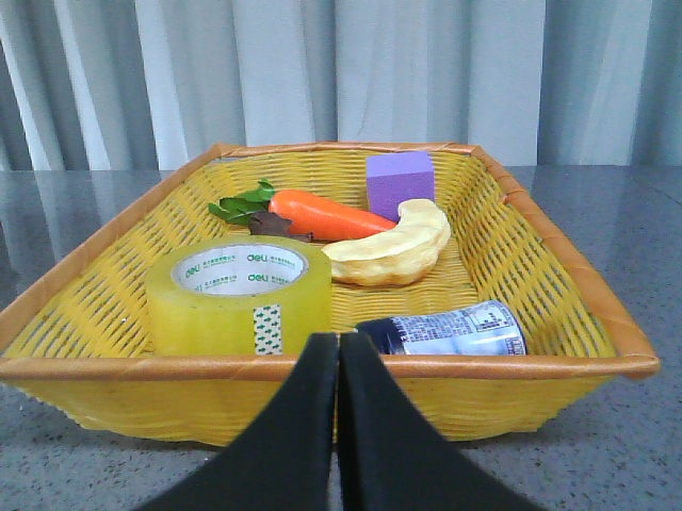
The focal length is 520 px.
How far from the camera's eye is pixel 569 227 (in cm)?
50.7

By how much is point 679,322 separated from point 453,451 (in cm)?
35.3

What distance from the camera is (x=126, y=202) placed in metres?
0.60

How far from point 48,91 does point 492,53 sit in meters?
0.60

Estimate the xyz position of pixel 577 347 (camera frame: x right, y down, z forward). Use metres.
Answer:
(0.107, 0.047, 0.237)

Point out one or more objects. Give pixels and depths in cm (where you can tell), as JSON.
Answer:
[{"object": "purple block", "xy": [399, 184], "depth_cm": 45.2}, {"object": "pale yellow crescent toy", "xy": [394, 247], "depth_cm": 37.4}, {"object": "yellow basket", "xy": [532, 228], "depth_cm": 34.0}, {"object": "carrot", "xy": [331, 215], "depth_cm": 45.1}, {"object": "tape", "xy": [240, 296]}]

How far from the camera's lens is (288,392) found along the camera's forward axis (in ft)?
0.28

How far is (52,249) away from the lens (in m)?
0.49

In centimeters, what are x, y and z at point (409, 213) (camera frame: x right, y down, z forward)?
(5.8, -2.4, 41.9)

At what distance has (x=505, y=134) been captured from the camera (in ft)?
2.29

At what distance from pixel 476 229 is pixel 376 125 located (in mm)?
311

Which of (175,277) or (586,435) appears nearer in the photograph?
(586,435)

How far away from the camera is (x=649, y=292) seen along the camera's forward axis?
389mm

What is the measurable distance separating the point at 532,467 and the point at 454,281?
169mm

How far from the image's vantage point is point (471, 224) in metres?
0.45

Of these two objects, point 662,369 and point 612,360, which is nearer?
point 612,360

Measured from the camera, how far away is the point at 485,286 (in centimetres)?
36.2

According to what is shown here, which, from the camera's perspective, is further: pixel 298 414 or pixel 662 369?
pixel 662 369
